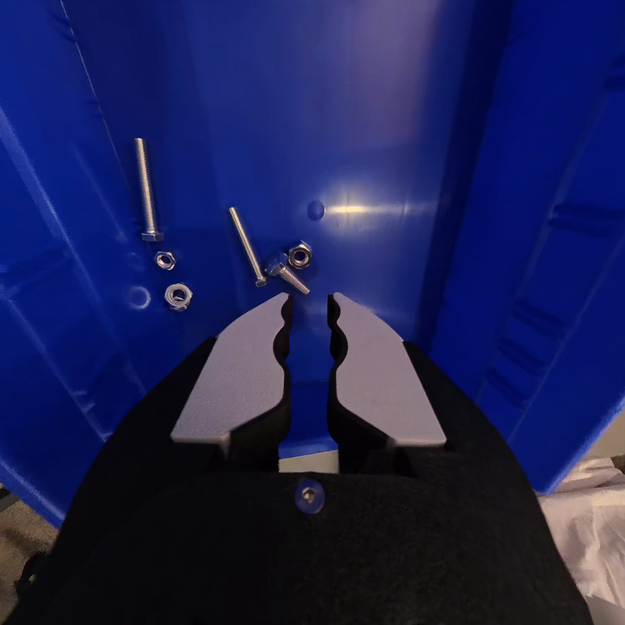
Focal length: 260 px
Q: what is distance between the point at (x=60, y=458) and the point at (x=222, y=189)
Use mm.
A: 126 mm
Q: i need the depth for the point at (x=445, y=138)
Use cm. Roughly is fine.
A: 14 cm
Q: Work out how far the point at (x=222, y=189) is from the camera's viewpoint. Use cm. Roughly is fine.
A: 13 cm
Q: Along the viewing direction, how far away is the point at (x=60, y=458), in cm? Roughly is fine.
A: 9 cm
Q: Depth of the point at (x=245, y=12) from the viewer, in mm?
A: 105 mm
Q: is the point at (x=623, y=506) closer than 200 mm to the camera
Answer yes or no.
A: no
